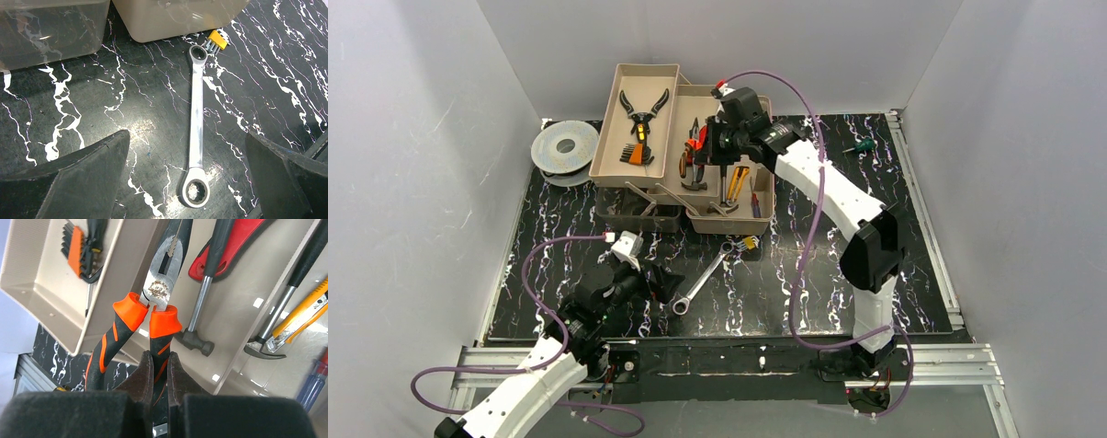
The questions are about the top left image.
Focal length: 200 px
From the wrist camera view, is the wrench at column 197, row 124 on the gripper's left side? Answer yes or no.
Answer:
No
Quick check: fingertips to the wrench at column 197, row 124, along the approach axis, how far? Measure in m. Round it.
Answer:
0.08 meters
